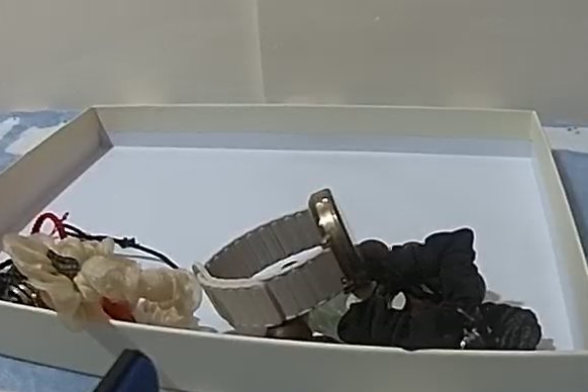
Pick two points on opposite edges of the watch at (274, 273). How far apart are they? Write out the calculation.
Actual span ≈ 6.0 cm
Endpoints: (215, 307), (347, 232)
Span in pixels = √((347 − 215)² + (307 − 232)²) = 152 px
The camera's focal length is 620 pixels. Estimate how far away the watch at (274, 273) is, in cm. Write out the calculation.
Depth = focal length × actual span ÷ span in pixels = 620 × 6.0 ÷ 152 = 24.5 cm
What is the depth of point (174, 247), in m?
0.326
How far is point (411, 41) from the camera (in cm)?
48.9
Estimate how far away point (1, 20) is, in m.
0.525
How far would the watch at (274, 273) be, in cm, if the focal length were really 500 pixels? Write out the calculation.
Depth = focal length × actual span ÷ span in pixels = 500 × 6.0 ÷ 152 = 19.7 cm
